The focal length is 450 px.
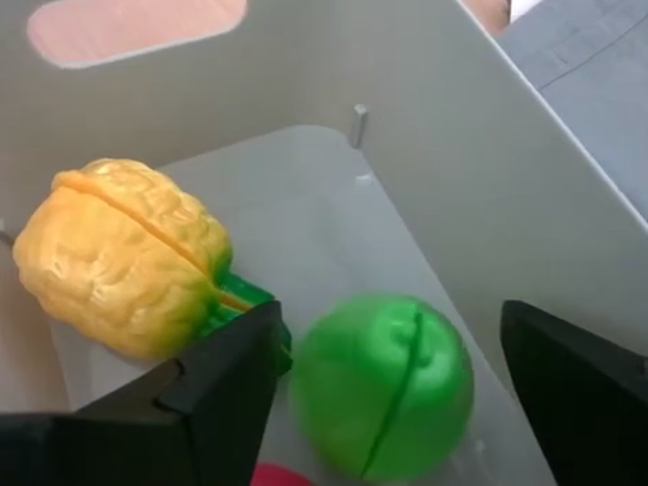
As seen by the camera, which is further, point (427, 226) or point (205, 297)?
point (427, 226)

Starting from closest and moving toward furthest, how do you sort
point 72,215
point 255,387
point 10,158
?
1. point 255,387
2. point 72,215
3. point 10,158

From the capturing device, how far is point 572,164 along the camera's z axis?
0.09 metres

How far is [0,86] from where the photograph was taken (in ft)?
0.39

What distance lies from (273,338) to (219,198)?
0.253 feet

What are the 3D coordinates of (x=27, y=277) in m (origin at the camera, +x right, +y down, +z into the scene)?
(-0.071, 0.008, 0.111)

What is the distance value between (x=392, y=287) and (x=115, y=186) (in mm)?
89

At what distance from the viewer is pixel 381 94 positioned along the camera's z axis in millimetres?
149

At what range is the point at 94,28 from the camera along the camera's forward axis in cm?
19.2

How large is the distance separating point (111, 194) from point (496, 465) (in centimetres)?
13.0

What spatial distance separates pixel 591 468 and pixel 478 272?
0.230 ft

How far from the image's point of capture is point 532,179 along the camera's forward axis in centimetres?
10.5

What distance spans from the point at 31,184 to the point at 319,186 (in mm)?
89

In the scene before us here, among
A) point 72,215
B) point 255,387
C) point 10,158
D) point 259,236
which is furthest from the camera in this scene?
point 259,236

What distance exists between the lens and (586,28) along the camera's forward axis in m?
0.20

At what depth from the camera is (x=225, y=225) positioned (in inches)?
6.20

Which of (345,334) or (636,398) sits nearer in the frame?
(636,398)

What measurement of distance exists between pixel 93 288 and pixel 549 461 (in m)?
0.11

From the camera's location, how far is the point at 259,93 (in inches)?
6.22

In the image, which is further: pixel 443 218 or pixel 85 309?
pixel 443 218

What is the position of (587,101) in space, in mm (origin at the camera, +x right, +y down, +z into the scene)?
(112, -60, 183)

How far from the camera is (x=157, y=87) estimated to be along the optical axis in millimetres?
141

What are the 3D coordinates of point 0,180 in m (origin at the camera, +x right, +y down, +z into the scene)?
(-0.088, -0.017, 0.128)
